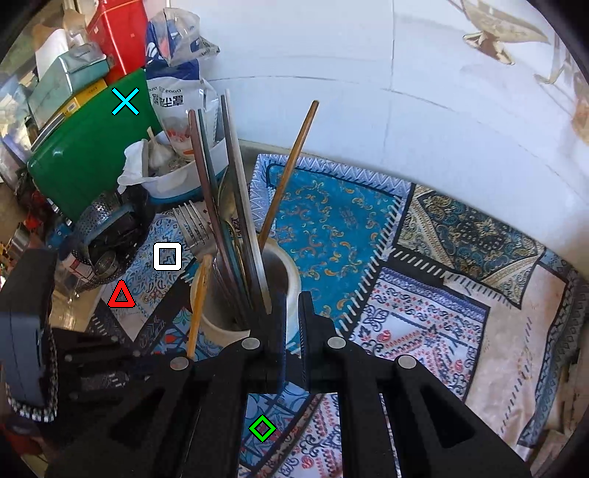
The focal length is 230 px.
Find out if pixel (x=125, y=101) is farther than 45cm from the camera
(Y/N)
N
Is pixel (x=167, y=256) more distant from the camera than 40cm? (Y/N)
N
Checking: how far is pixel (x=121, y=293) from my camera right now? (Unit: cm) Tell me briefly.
The photo places pixel (x=121, y=293) at a depth of 26.8cm.
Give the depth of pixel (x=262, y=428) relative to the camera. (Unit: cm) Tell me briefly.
The camera sees pixel (x=262, y=428) at a depth of 16.6cm.
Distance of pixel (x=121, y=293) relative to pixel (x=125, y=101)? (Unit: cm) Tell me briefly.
From pixel (x=125, y=101) to pixel (x=121, y=293) it is 31.3cm.
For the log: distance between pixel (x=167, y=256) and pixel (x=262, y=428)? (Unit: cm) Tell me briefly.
The distance separating pixel (x=167, y=256) and pixel (x=262, y=428) is roughly 25.4cm.
